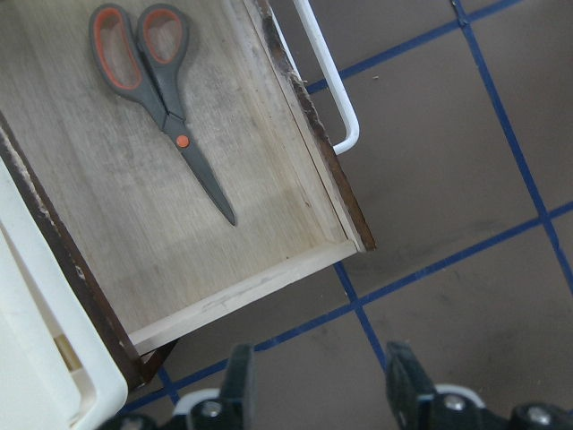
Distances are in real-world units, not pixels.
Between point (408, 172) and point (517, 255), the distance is 6 inches.
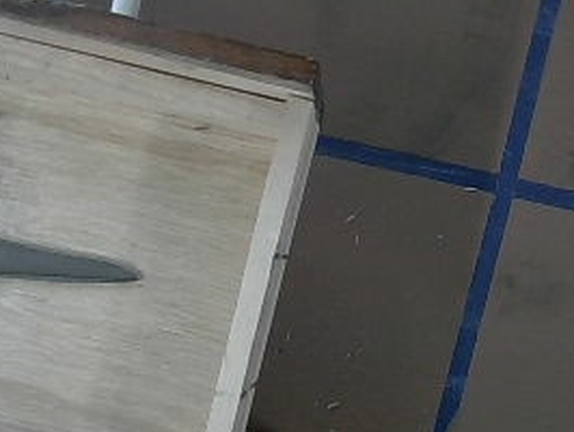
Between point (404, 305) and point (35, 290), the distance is 8 inches.
